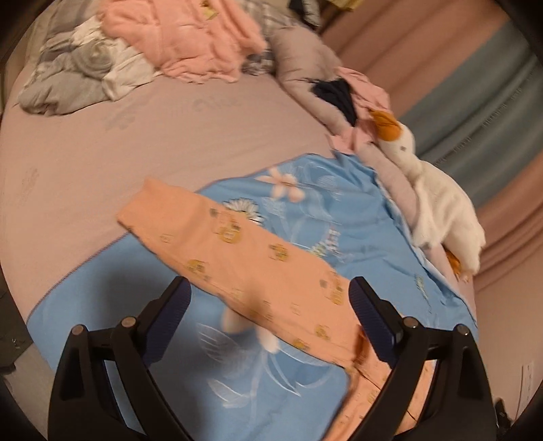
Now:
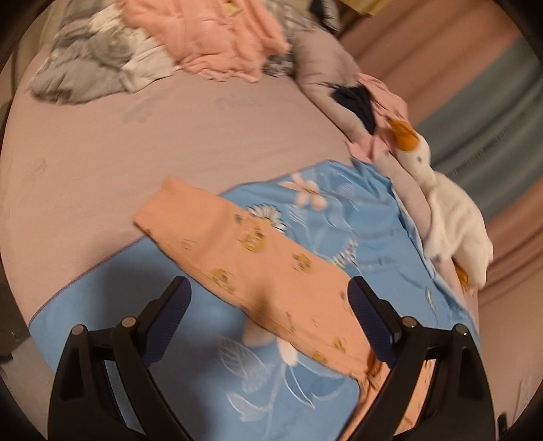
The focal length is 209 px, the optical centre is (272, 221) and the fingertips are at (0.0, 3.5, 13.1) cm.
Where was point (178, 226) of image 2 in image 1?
[157, 222]
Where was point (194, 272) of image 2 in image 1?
[173, 264]
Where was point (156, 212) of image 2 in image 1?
[138, 211]
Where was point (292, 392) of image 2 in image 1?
[274, 380]
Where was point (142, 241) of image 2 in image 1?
[125, 237]
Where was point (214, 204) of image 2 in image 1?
[191, 200]
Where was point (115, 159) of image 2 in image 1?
[99, 164]
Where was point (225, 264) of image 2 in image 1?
[201, 255]
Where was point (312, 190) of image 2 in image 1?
[289, 183]
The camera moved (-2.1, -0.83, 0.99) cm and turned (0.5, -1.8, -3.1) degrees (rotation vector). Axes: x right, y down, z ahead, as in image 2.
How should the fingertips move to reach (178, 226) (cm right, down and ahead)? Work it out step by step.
Same point in image 1: (157, 222)
Lens distortion: too large to triangulate
Estimated depth: about 18.0 cm
Right of the camera: about -8.7 cm
Down from the camera: about 0.5 cm
From the fingertips = (right, down, depth) - fingertips = (-8.7, 0.5, 18.0) - (0.0, 3.5, 13.1) = (-8.7, -3.0, 4.9) cm
Between the fingers? no
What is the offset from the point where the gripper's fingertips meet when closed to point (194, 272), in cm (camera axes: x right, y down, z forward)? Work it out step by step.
Same point in image 1: (173, 264)
Lens distortion: too large to triangulate
Estimated depth: about 16.7 cm
Right of the camera: about -6.7 cm
Down from the camera: about 4.4 cm
From the fingertips = (right, down, depth) - fingertips = (-6.7, 4.4, 16.7) - (0.0, 3.5, 13.1) = (-6.7, 0.9, 3.6) cm
Between the fingers? no
